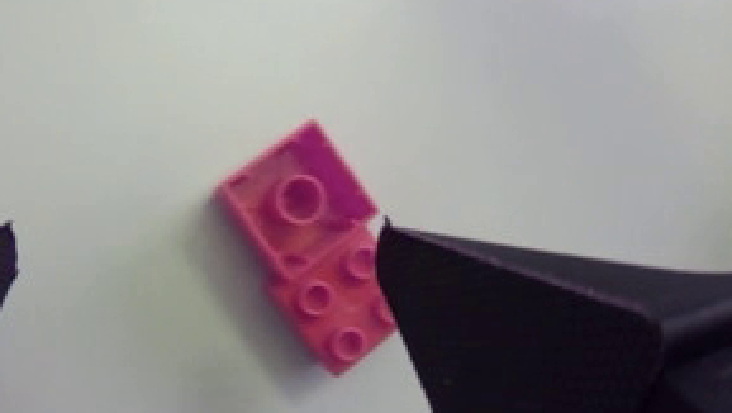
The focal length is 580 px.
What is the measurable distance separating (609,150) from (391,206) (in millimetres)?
101

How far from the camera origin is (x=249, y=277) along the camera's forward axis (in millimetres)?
167

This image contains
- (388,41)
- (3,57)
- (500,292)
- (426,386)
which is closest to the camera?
(500,292)

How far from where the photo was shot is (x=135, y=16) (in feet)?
0.51

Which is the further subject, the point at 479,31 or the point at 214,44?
the point at 479,31

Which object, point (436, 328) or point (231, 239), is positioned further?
point (231, 239)

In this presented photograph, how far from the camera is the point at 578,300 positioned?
0.225ft

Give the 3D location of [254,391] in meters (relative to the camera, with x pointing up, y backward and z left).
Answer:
(-0.057, -0.167, 0.030)

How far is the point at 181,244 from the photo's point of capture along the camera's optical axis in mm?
160

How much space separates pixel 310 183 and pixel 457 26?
86mm

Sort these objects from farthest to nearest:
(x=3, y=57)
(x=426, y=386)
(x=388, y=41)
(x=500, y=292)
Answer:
1. (x=388, y=41)
2. (x=3, y=57)
3. (x=426, y=386)
4. (x=500, y=292)

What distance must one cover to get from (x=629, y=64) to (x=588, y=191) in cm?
6.1

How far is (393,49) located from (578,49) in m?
0.09

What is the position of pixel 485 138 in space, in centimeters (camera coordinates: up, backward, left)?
(2.2, -19.8, -4.2)

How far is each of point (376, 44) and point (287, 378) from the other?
4.29 inches

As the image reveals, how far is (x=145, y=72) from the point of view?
157mm

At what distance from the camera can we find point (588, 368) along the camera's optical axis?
67mm

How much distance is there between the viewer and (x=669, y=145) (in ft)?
0.78

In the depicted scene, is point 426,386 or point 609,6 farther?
point 609,6

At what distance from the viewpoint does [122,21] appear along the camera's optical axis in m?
0.15

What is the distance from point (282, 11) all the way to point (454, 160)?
0.07m

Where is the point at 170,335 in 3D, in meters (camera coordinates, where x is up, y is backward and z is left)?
(-0.039, -0.158, 0.054)

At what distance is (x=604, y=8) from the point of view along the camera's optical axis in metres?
0.23
